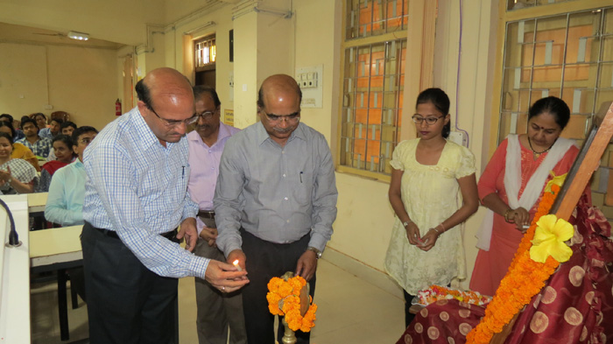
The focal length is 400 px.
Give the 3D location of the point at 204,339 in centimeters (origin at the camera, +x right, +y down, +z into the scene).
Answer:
(-68, 111, 269)

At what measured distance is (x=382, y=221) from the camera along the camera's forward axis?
160 inches

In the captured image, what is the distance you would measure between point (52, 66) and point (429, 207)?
1401 centimetres

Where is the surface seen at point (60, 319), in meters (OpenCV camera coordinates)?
(-1.82, 1.10, 2.99)

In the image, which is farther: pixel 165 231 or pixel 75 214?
pixel 75 214

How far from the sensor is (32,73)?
12453mm

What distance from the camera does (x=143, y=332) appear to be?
6.79ft

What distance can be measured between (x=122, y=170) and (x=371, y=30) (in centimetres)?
335

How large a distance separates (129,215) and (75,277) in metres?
1.90

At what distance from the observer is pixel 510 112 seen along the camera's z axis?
10.2 ft

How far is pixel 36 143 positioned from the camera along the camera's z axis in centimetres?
638

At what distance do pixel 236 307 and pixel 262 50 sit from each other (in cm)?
352

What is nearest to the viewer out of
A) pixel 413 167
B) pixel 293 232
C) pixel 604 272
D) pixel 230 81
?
pixel 604 272

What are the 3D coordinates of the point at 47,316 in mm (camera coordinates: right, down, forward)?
(-2156, 1204, 3367)

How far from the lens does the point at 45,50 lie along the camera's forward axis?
12648 millimetres

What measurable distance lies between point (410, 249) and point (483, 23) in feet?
6.09

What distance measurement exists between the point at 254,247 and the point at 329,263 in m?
2.80

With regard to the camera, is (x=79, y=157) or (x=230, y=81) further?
(x=230, y=81)

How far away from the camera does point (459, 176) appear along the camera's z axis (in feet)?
7.81

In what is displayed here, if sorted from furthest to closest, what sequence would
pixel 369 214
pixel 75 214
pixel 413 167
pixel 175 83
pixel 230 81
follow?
pixel 230 81 → pixel 369 214 → pixel 75 214 → pixel 413 167 → pixel 175 83

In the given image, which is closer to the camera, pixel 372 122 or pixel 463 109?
pixel 463 109

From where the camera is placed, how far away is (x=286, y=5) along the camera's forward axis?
516 centimetres

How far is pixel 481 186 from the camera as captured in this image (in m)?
2.63
